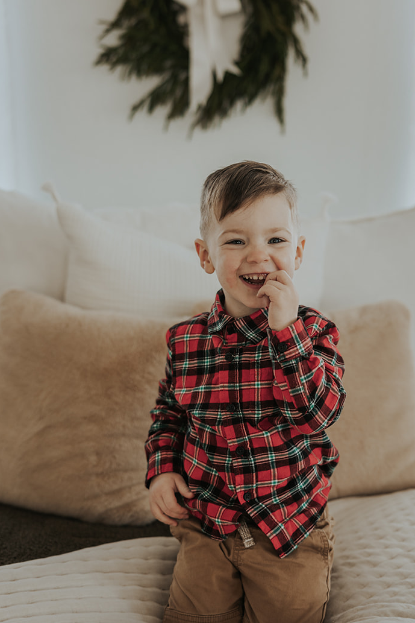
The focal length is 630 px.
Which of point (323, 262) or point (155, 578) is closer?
point (155, 578)

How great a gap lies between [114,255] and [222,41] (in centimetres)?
93

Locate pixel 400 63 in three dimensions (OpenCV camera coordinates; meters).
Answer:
(0.60, -0.77, 1.96)

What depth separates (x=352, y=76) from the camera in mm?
1965

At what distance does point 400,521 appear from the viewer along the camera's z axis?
998 millimetres

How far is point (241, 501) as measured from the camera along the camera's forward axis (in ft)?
2.75

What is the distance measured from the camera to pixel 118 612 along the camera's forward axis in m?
0.83

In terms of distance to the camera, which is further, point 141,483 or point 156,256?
point 156,256

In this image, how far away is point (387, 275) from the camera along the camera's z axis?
1.42 meters

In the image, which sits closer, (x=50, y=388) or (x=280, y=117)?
(x=50, y=388)

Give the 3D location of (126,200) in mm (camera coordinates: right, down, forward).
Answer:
(-247, -340, 1979)

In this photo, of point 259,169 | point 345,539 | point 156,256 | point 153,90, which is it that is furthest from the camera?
point 153,90

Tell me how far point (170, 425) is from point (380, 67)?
1497 millimetres

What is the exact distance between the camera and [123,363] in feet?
3.61

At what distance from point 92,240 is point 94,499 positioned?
1.68 ft

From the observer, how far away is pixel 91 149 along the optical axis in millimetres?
1952

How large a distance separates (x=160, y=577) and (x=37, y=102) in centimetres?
150

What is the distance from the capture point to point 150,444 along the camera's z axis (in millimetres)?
939

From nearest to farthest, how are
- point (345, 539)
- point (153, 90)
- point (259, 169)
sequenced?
point (259, 169)
point (345, 539)
point (153, 90)

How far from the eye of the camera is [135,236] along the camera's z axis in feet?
4.36

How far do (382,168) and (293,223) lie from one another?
1.29m

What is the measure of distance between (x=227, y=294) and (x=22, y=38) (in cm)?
144

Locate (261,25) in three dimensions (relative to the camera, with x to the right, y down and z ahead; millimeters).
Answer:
(157, -818, 1845)
